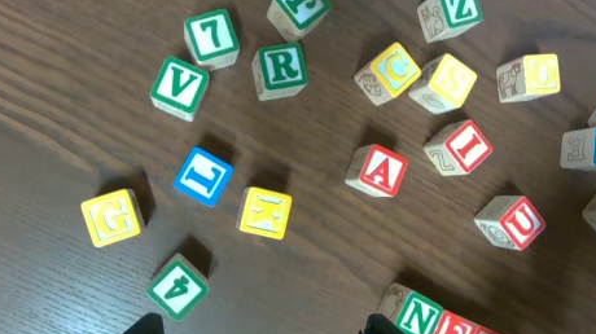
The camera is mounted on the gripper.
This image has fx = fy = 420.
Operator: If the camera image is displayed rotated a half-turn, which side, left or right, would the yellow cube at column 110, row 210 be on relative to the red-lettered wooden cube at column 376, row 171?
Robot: right
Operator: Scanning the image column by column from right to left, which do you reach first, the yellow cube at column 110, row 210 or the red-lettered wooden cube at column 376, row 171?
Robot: the red-lettered wooden cube
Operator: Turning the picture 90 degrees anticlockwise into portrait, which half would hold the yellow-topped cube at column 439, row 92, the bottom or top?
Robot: top
